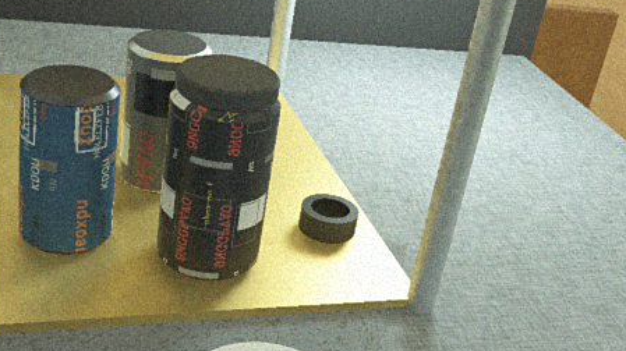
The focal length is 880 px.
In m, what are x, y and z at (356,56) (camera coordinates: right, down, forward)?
(0.056, -0.154, 1.143)

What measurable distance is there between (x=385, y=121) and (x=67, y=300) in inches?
18.60

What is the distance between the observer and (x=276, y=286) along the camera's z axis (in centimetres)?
63.7

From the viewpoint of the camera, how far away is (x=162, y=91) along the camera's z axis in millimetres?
680

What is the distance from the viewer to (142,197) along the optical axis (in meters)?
0.719

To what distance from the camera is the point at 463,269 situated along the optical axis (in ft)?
2.354

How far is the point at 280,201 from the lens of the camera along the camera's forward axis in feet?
2.458

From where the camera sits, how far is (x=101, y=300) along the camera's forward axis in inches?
23.24

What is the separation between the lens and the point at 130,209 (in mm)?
699

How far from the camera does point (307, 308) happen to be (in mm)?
624

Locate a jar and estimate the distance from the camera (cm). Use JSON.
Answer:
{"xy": [218, 165], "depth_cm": 58.0}

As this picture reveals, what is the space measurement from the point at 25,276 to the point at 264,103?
20.1 centimetres

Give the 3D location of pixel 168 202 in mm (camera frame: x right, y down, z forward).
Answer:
(-100, 19, 610)
